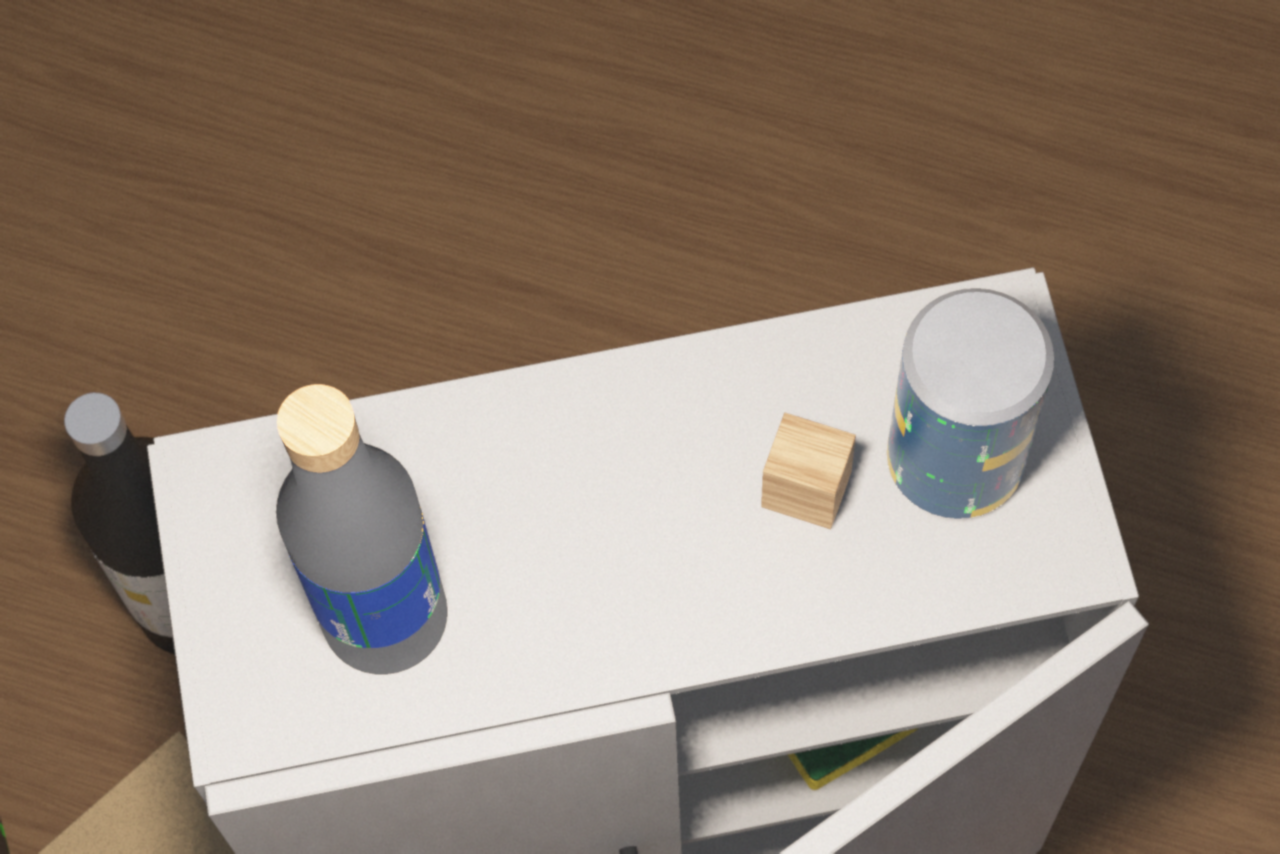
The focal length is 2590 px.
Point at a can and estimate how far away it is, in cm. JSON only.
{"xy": [967, 402], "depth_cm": 112.3}
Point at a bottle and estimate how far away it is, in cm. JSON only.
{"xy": [357, 538], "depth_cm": 106.7}
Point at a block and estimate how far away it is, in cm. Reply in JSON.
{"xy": [807, 470], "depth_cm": 119.4}
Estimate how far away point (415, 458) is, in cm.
125.1
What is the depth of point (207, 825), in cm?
160.3
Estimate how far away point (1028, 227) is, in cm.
178.2
